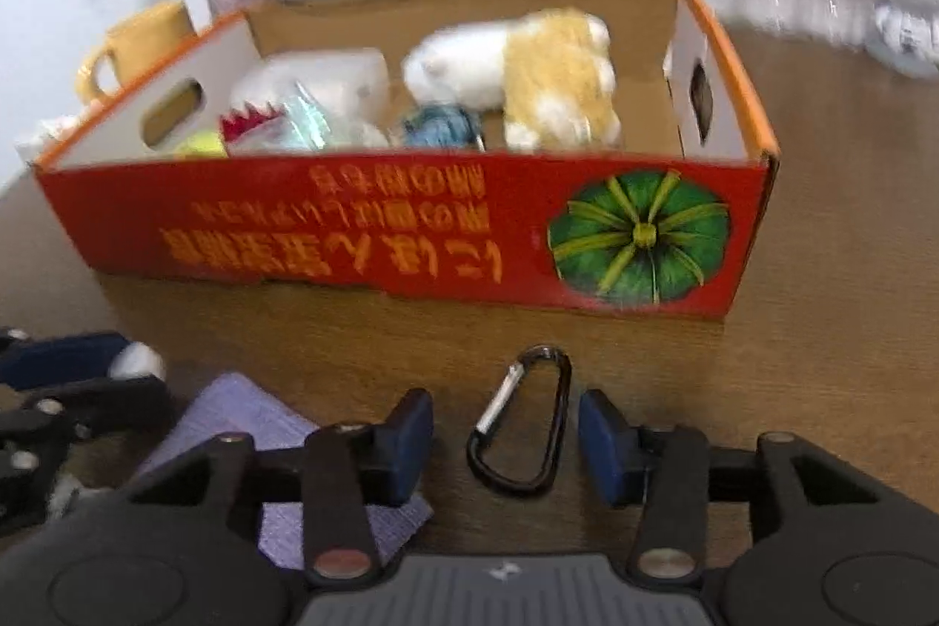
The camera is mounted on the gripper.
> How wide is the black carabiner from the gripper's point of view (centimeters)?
roughly 2.6 cm
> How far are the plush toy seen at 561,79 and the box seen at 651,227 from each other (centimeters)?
roughly 11.4 cm
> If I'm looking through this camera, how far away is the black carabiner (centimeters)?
roughly 16.7 cm
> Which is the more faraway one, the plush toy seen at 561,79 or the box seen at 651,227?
the plush toy
